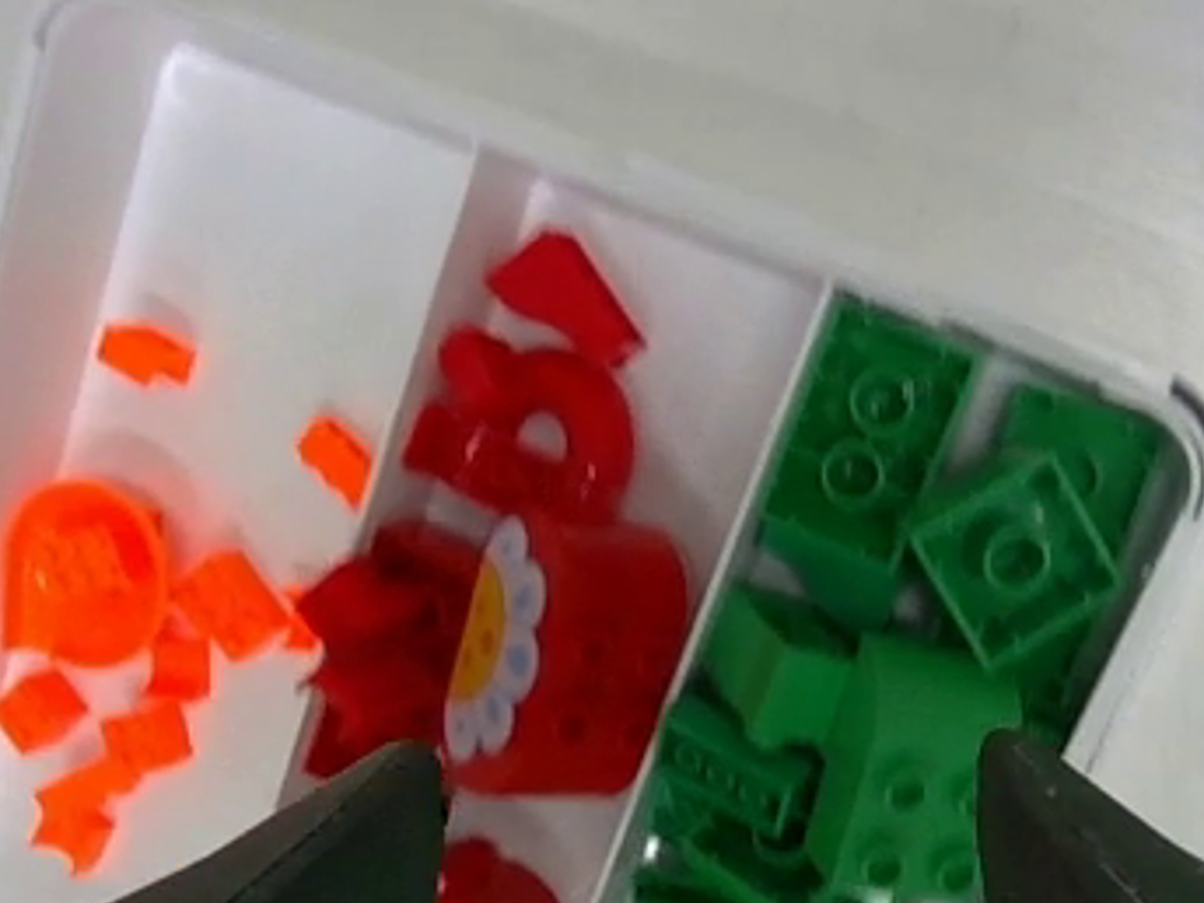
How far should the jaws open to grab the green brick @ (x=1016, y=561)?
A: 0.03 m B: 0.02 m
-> A
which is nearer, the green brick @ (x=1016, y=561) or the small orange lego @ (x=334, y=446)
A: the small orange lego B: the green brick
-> B
